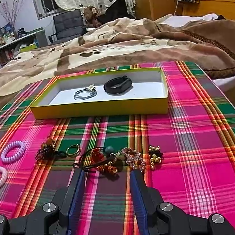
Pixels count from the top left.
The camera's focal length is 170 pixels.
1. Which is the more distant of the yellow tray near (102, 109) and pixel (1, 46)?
Pixel (1, 46) is the more distant one.
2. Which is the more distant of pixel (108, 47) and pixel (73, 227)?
I'd go with pixel (108, 47).
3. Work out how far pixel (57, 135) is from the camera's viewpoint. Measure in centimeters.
Pixel (57, 135) sits about 30.0 centimeters away.
